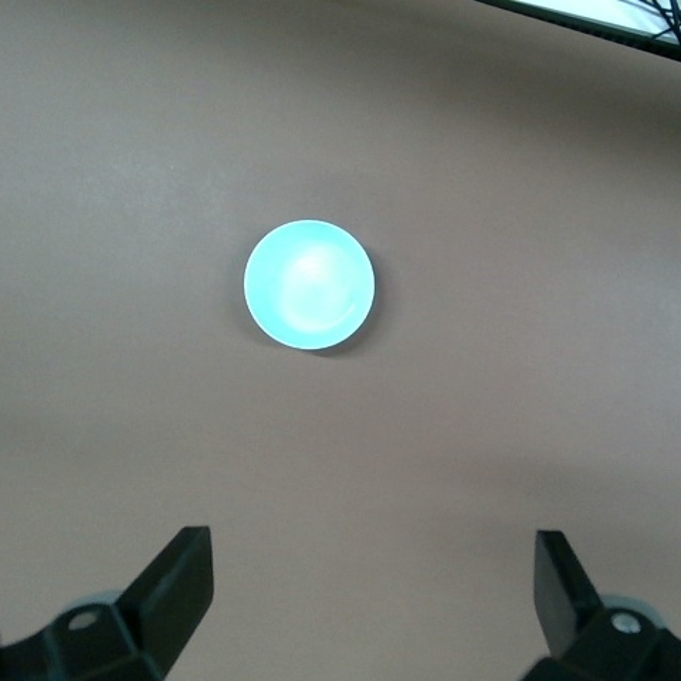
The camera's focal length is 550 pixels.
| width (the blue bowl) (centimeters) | 12.3 |
